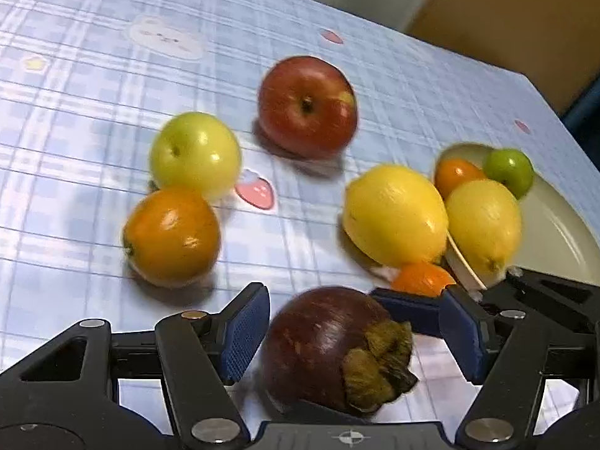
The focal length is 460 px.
Hauling the green apple at (197, 155) over to the small green fruit at (512, 171), which side of the green apple at (197, 155) is the trailing side, right or left?
A: left B: right
Answer: A
After turning the image a quarter turn clockwise, would the small green fruit at (512, 171) sit below or above the green apple at (197, 155)?
A: below B: above
Answer: A
From the camera's view, is the claim 'the red apple at (307, 105) is not right of the small orange fruit at (458, 174)' mistaken?
A: no B: yes
Answer: A
If a lamp at the camera lit two equally pale objects, which would get more light, the green apple at (197, 155) or the small green fruit at (512, 171)?
A: the green apple B: the small green fruit
Answer: A
To get the small orange fruit at (458, 174) out of the picture by the shortest sideways route, do I slide it right or left?
A: right B: left
Answer: A
